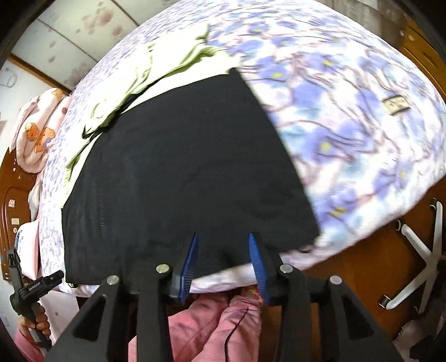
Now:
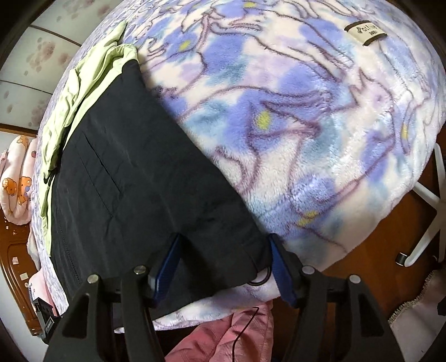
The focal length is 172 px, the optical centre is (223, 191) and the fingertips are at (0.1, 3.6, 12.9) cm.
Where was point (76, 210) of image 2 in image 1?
[142, 167]
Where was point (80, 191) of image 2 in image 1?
[157, 150]
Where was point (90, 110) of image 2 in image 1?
[181, 89]
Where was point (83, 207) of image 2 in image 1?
[155, 165]
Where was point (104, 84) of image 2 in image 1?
[195, 72]
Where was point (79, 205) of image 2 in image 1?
[150, 163]
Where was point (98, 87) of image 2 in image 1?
[185, 72]
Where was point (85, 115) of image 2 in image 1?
[171, 91]
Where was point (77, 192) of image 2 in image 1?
[151, 150]
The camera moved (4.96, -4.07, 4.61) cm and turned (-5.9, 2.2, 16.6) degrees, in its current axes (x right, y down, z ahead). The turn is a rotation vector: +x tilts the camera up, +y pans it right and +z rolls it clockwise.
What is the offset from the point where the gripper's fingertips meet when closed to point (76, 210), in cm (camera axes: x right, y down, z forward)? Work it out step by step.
Match in image 1: (142, 167)
Lens distortion: too large to triangulate
Estimated depth ≈ 13.8 cm
Right of the camera ≈ -16.4 cm
Down from the camera ≈ 2.1 cm
From the fingertips = (right, down, depth) - fingertips = (-16.4, 2.1, 13.8) - (0.1, 3.6, 12.9) = (-16.5, -1.5, 0.9) cm
Would closing now pinch that exact spot? no
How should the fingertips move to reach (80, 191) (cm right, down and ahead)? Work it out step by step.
Match in image 1: (157, 150)
Lens distortion: too large to triangulate
Estimated depth ≈ 13.7 cm
Right of the camera ≈ -15.4 cm
Down from the camera ≈ 0.0 cm
From the fingertips = (right, down, depth) - fingertips = (-15.4, 0.0, 13.7) - (0.1, 3.6, 12.9) = (-15.5, -3.6, 0.8) cm
Would closing now pinch that exact spot? no
